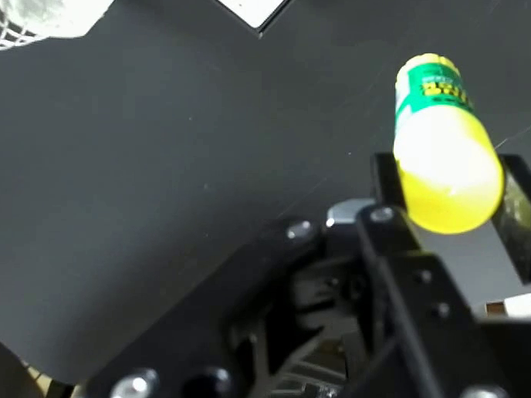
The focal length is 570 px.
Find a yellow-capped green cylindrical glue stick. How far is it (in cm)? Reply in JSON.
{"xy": [449, 166], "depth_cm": 15.3}
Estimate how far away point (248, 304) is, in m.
0.097
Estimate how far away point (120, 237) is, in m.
0.457
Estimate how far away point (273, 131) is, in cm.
39.2
